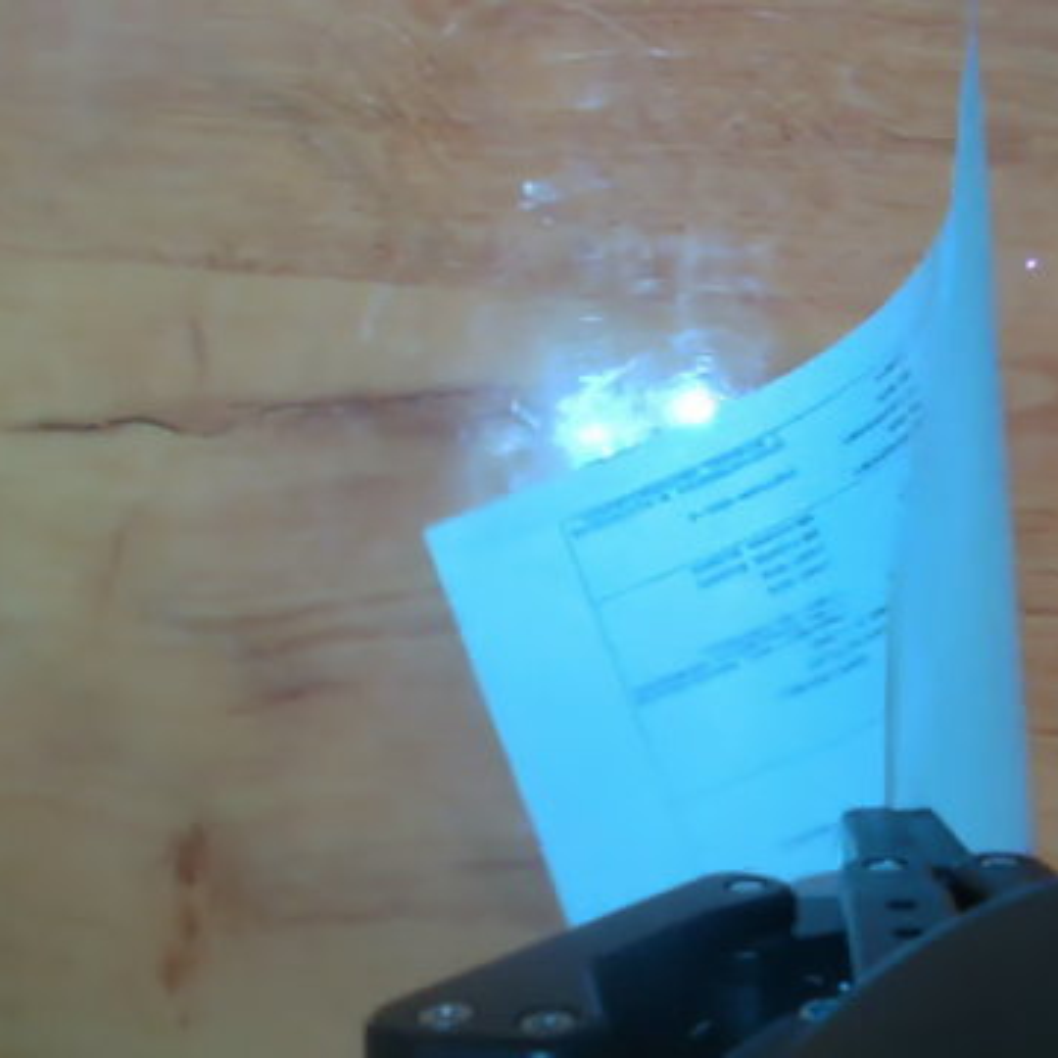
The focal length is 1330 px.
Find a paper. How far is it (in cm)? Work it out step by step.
Pixel: (692, 648)
Opposite edges: (495, 502), (999, 468)
Size in the image = √((999 - 495)² + (502 - 468)²) = 505 px
Real size ≈ 15.9 cm
Depth = focal length × real size / size in the image = 1330 × 15.9 / 505 = 41.9 cm
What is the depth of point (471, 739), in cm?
41.8
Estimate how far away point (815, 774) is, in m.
0.408
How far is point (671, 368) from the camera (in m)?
0.426
